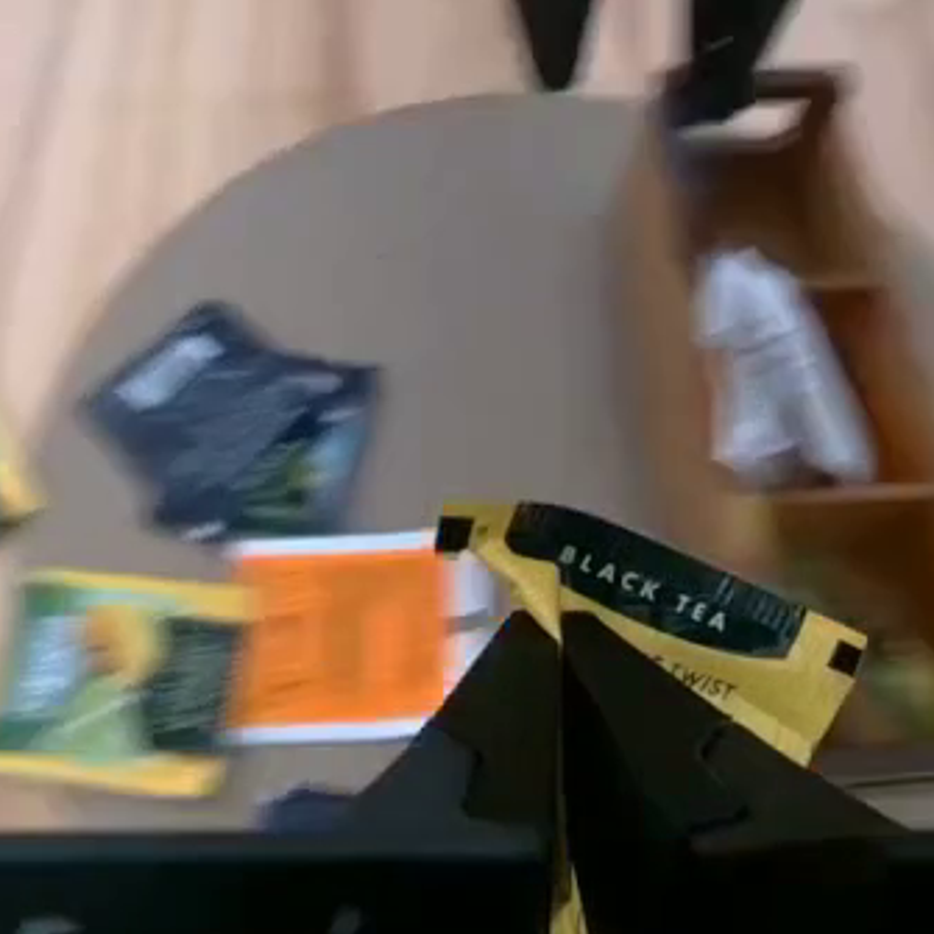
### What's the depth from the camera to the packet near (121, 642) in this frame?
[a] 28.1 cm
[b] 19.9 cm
a

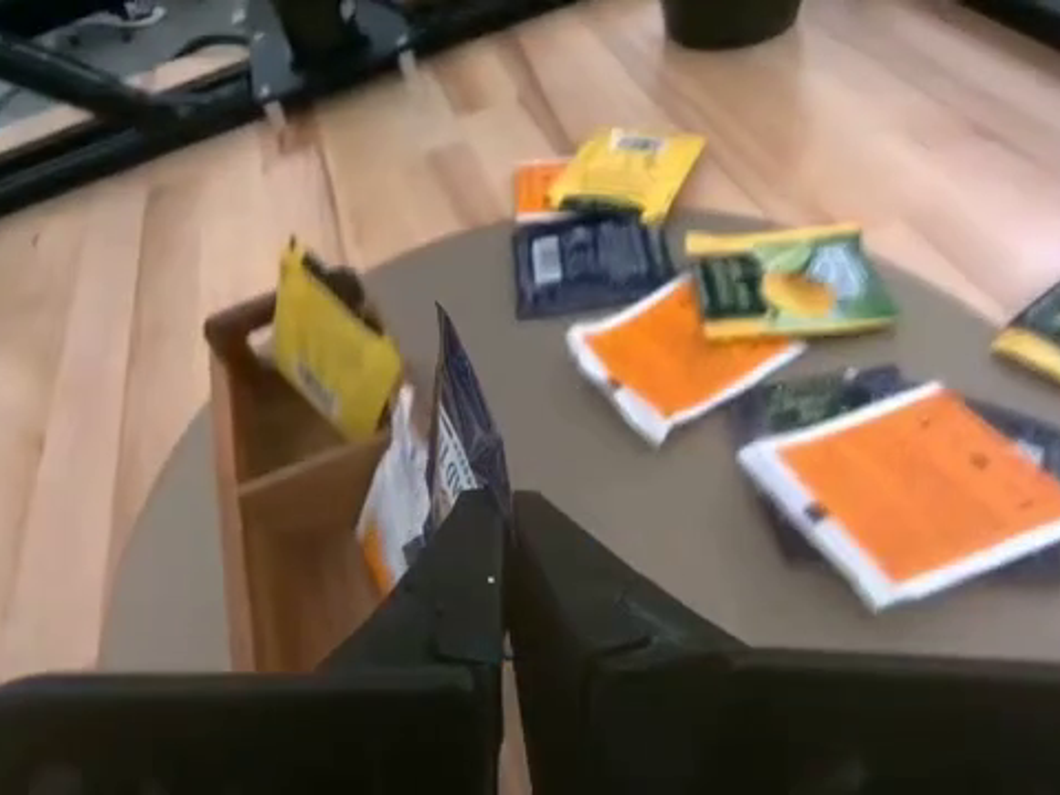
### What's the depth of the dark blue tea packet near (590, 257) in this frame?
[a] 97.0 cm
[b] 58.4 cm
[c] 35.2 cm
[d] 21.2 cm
c

